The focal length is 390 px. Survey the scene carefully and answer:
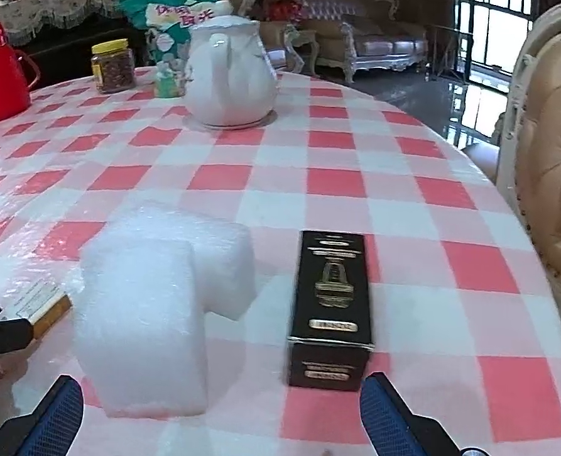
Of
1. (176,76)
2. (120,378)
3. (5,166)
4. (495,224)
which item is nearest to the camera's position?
(120,378)

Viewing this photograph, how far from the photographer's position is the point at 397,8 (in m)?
4.812

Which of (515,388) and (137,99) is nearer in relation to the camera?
(515,388)

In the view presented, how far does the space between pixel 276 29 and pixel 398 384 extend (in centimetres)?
329.3

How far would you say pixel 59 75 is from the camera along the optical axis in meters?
2.120

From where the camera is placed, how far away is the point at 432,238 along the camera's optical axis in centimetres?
29.9

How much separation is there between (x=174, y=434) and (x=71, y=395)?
8.5 centimetres

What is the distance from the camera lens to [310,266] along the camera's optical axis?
0.206m

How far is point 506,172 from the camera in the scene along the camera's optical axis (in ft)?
2.291

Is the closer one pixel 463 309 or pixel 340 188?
pixel 463 309

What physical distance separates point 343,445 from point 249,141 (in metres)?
0.370

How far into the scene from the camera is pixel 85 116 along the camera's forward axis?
0.601 metres

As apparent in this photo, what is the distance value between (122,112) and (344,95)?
37.8 cm

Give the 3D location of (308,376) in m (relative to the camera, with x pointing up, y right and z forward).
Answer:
(-0.071, 0.015, 0.178)

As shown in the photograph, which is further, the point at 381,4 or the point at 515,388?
the point at 381,4

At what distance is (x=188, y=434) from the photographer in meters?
0.161

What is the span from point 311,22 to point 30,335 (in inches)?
158.41

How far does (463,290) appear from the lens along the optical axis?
24.9cm

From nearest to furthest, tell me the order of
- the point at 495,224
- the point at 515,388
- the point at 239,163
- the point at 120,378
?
the point at 120,378 → the point at 515,388 → the point at 495,224 → the point at 239,163

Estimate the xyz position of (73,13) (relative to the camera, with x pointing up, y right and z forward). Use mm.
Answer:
(1540, -1330, 2096)

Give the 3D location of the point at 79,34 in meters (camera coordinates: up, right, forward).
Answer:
(1.402, -1.315, 2.188)

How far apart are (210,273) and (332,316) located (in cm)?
6.9

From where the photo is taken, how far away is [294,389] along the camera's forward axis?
185 mm
